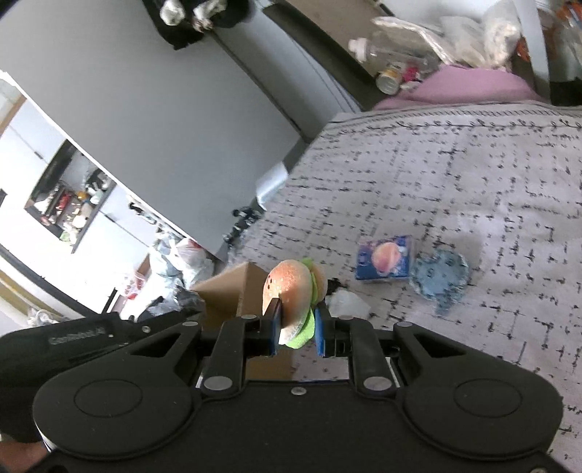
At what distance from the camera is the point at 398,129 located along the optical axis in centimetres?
43.0

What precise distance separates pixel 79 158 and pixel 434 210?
3.069 metres

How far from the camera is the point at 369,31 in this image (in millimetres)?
618

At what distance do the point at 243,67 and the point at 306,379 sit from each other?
157.6 cm

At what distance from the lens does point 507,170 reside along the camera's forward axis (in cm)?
26.3

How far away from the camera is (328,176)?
497mm

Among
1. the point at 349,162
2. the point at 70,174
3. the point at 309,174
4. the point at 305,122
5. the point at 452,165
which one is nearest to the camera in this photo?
the point at 452,165

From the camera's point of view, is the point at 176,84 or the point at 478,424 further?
the point at 176,84

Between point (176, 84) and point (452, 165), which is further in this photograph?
point (176, 84)

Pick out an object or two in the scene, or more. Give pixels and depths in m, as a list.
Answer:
- blue-grey knitted cloth [440, 275]: 0.252 m

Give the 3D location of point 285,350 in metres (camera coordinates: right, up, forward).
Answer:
(-0.018, -0.141, 0.327)

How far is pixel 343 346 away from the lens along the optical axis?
0.092 meters

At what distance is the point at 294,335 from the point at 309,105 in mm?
1464

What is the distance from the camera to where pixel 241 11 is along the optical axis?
862mm

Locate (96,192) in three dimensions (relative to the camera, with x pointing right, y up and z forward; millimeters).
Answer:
(-1842, 433, 1938)

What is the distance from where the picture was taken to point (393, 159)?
40.6 centimetres

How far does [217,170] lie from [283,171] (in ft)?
1.197

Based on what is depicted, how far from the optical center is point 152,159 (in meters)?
1.160
